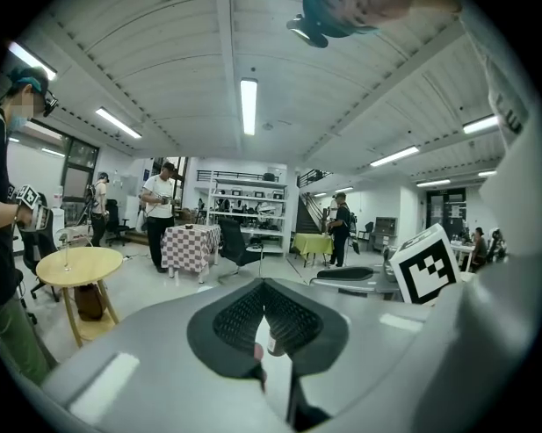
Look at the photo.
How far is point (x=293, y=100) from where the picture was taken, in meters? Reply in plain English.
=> The photo places point (x=293, y=100) at a depth of 1.69 m.
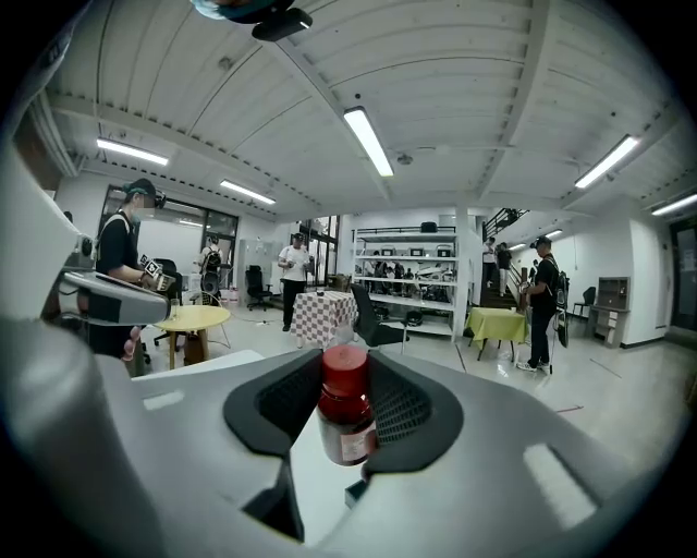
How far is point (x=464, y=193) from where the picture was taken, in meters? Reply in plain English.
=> The photo places point (x=464, y=193) at a depth of 2.78 m.
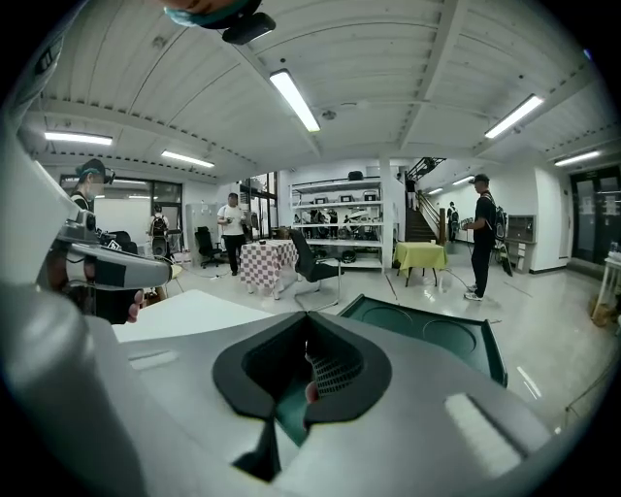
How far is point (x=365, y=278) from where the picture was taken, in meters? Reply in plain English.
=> The photo places point (x=365, y=278) at a depth of 2.60 m.
